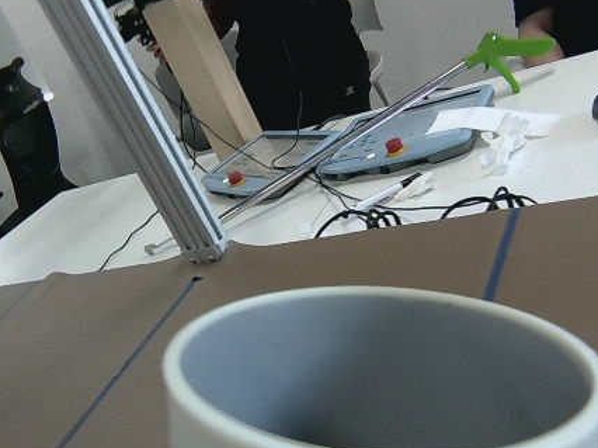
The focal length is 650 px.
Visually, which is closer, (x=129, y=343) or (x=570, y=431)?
(x=570, y=431)

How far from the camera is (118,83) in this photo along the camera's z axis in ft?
2.418

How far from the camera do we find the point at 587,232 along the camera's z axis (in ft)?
1.906

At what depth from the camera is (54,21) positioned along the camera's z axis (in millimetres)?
715

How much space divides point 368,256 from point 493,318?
0.569 m

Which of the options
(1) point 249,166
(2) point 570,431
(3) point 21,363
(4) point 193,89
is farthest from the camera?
(4) point 193,89

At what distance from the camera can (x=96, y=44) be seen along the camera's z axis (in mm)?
716

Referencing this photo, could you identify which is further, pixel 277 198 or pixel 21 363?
pixel 277 198

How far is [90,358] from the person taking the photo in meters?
0.784

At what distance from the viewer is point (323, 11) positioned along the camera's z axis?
5.586ft

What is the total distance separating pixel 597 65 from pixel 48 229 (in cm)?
137.4

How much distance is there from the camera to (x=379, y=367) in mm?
152

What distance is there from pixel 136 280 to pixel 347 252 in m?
0.346

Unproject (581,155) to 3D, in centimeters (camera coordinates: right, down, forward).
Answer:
(39.2, -9.5, 90.5)

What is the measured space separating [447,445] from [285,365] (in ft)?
0.132

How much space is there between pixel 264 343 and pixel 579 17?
161.5 cm

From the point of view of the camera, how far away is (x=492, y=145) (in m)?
1.002

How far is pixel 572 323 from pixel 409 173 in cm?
59.9

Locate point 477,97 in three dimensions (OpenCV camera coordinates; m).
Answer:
(0.317, -0.224, 1.155)

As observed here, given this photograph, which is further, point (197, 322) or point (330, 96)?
point (330, 96)

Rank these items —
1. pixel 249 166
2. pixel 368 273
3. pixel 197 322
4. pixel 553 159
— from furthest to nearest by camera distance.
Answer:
pixel 249 166 > pixel 553 159 > pixel 368 273 > pixel 197 322

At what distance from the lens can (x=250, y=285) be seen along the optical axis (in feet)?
2.512

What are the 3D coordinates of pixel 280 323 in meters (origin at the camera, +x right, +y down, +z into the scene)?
(-0.004, 0.023, 0.148)
